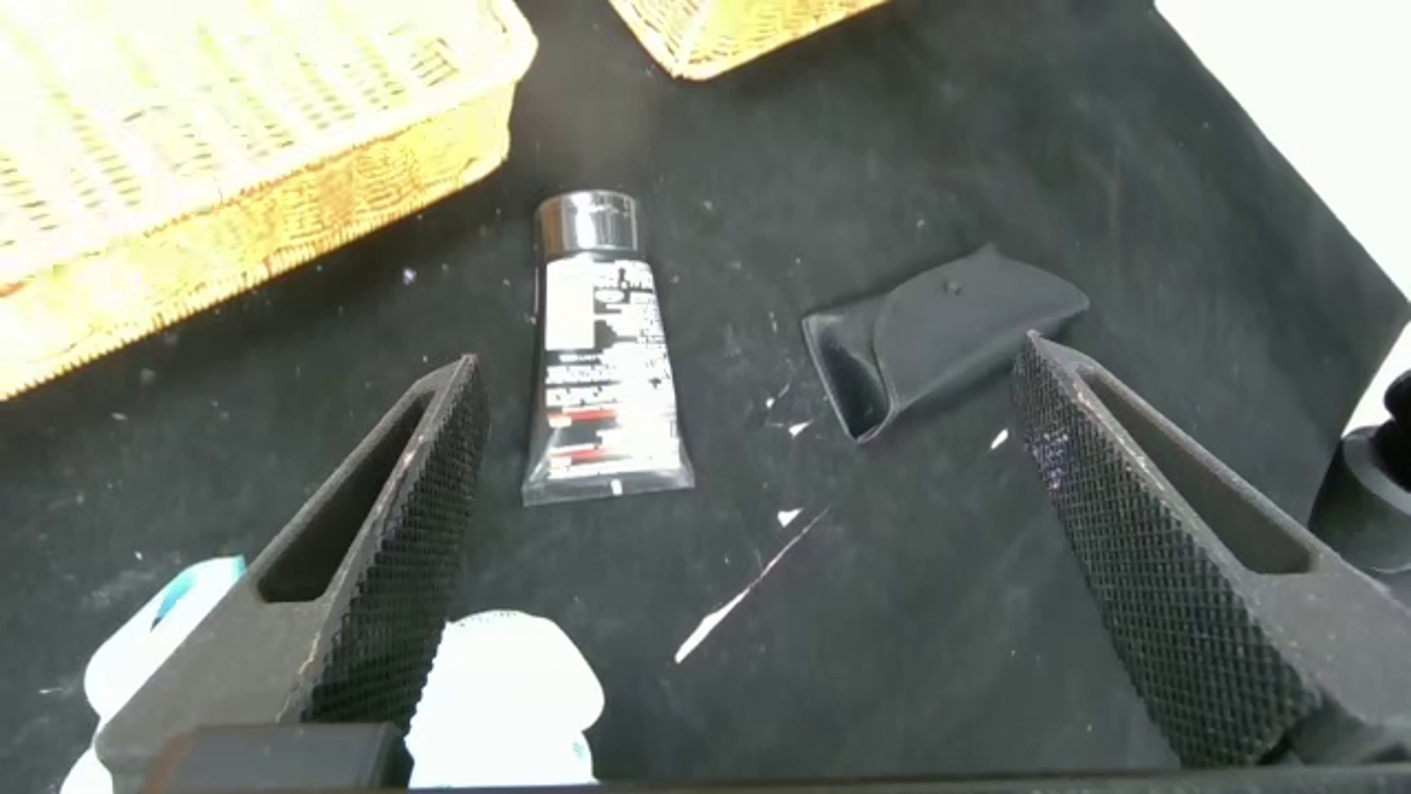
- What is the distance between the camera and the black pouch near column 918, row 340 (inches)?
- I'd say 14.6 inches.
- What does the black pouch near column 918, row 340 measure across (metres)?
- 0.065 metres or so.
